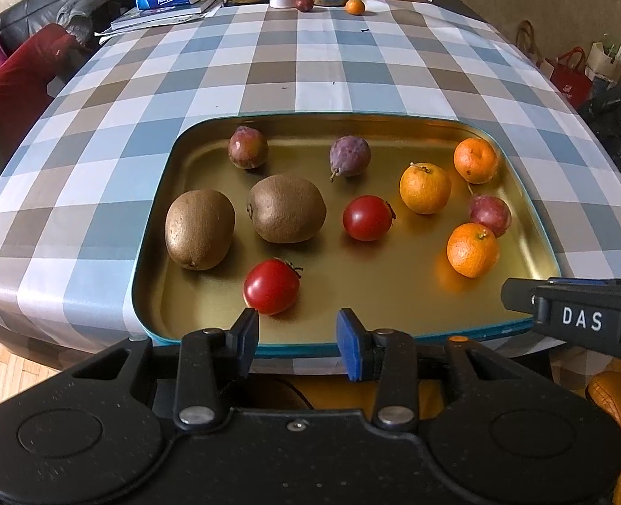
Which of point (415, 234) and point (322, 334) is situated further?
point (415, 234)

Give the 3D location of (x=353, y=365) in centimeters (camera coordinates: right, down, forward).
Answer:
(1.4, 3.7, 10.6)

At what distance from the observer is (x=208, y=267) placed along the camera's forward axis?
230 millimetres

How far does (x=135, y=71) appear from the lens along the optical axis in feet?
1.41

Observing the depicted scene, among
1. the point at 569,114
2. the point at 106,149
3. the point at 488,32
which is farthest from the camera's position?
the point at 488,32

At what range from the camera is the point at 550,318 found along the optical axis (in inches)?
4.29

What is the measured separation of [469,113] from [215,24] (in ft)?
1.60

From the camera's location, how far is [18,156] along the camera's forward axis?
332 millimetres

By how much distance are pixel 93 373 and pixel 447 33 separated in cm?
71.5

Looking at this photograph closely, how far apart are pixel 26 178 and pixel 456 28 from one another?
2.534ft

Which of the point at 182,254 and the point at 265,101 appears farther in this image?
the point at 265,101

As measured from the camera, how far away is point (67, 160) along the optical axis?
12.56 inches

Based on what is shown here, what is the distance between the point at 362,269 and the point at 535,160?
26.5 centimetres

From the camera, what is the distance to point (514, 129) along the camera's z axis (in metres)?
0.35

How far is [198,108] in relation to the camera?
35.9cm

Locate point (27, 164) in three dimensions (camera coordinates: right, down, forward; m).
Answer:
(-0.378, -0.114, 0.322)

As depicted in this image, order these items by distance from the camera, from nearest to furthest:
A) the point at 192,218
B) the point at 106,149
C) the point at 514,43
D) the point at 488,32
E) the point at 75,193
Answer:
the point at 192,218
the point at 75,193
the point at 106,149
the point at 488,32
the point at 514,43

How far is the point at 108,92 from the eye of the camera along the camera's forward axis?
0.40 meters

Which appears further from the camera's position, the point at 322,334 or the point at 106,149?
the point at 106,149

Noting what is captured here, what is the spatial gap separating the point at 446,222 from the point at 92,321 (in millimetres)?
305

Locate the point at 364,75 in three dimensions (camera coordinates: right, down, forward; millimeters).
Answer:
(73, -232, 399)

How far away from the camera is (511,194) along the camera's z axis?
0.27 m

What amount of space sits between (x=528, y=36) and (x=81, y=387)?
7.903 ft
